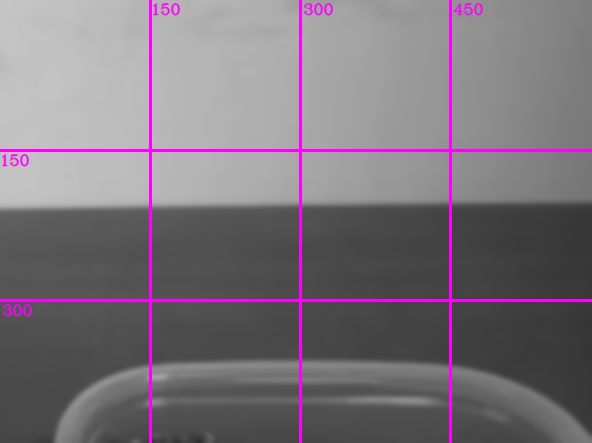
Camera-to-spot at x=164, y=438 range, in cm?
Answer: 30.4 cm
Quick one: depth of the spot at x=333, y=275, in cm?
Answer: 55.2 cm
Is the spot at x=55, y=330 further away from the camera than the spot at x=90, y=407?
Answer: yes
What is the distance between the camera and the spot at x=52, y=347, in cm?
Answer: 45.6 cm
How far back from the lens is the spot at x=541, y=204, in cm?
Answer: 67.4 cm
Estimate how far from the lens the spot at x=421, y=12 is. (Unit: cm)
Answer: 60.5 cm
